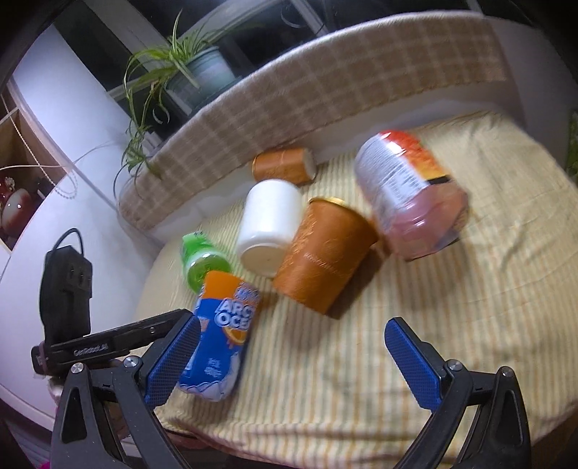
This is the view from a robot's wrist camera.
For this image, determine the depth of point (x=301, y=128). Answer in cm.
32.1 centimeters
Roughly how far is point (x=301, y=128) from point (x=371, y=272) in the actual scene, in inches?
10.1 inches
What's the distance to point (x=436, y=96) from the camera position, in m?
0.233 meters
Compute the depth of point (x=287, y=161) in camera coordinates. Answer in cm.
31.6 centimeters
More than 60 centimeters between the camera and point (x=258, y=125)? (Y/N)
N
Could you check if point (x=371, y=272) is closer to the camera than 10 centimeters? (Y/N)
N
